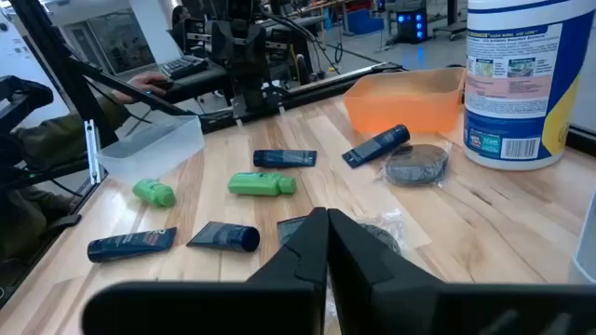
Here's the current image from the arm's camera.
Position of the green bottle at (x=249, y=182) w.r.t. the fingertips, camera axes x forward, y left, z up, in centimeters.
(32.9, 8.2, -0.1)
What is the position of the dark navy tube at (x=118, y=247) relative to the gripper's fingertip point, as x, y, z in centimeters with camera axes x forward, y left, z up?
(27.3, 23.9, -8.0)
